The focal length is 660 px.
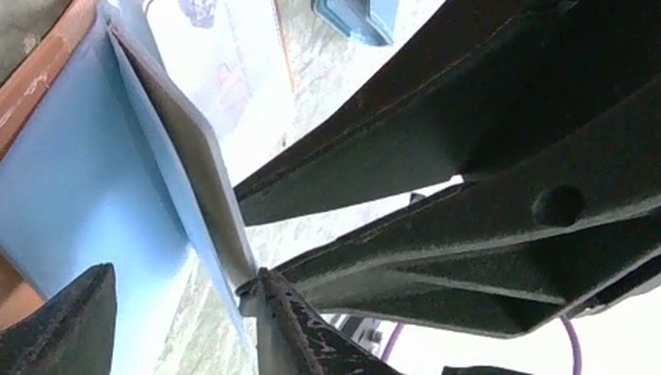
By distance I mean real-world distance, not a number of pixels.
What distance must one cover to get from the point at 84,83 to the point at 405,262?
0.092 m

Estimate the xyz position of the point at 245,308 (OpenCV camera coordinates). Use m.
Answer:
(-0.022, 0.031, 0.165)

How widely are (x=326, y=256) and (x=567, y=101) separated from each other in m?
0.063

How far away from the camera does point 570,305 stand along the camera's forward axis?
0.568ft

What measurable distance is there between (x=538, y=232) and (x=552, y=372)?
0.622m

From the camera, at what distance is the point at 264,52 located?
0.246 m

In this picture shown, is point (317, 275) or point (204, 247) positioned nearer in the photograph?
point (317, 275)

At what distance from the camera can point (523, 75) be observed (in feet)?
0.529

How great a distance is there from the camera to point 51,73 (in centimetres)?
15.1

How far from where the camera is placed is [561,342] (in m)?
0.696

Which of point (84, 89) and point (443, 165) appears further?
point (443, 165)

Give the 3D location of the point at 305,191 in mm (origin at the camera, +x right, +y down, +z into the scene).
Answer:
(-7, 1, 177)

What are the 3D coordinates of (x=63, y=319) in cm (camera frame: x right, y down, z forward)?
(-4.3, 2.1, 10.0)

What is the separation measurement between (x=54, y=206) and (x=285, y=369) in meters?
0.091

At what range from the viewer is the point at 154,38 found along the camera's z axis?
0.581 ft

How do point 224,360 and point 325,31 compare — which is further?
point 325,31

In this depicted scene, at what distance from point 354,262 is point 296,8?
0.548 feet

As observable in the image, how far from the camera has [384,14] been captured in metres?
0.330

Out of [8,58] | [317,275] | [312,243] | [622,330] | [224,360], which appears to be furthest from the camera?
[622,330]

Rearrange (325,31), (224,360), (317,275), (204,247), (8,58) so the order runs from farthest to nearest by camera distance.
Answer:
(325,31) > (224,360) > (204,247) > (317,275) > (8,58)

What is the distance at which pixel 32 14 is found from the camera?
14.3cm

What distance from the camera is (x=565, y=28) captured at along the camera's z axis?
0.502 feet

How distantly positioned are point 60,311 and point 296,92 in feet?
0.719
